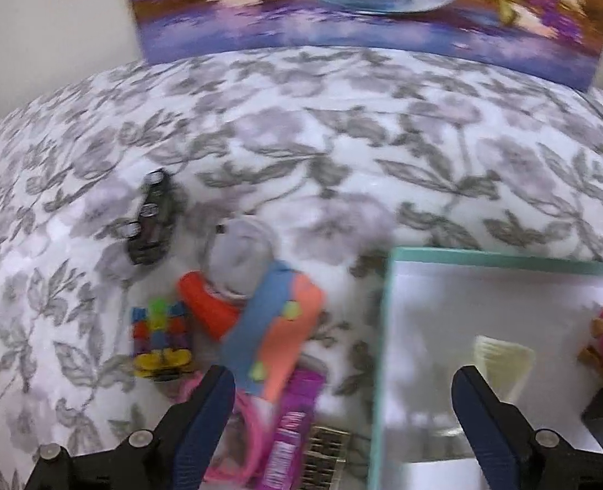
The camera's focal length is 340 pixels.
Depth comparison of the surface at 97,68 and the surface at 203,337: the farther is the surface at 97,68.
The distance between the lens and the surface at 58,194 is 29.7cm.
The distance separating the surface at 443,265 and the surface at 189,176 is roughly 20.8cm.
A string stretched from the surface at 493,8 to the surface at 417,256 would measure 31.3cm.
